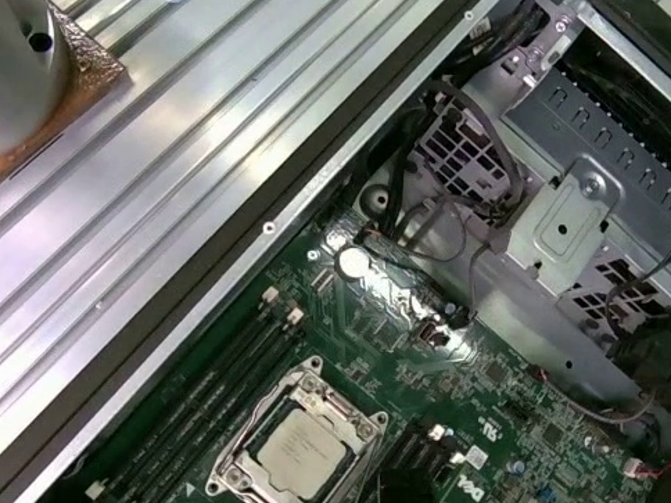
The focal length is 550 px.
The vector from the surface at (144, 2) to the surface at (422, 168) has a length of 23.5 cm.
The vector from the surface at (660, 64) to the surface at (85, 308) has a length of 35.7 cm.
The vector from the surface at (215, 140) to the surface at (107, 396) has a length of 24.5 cm.
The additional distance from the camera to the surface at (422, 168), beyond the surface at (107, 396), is 21.5 cm.
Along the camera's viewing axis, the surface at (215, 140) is 39.6 cm out.
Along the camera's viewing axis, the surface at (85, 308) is 35.6 cm out.
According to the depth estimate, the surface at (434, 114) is 34.8 cm from the camera.
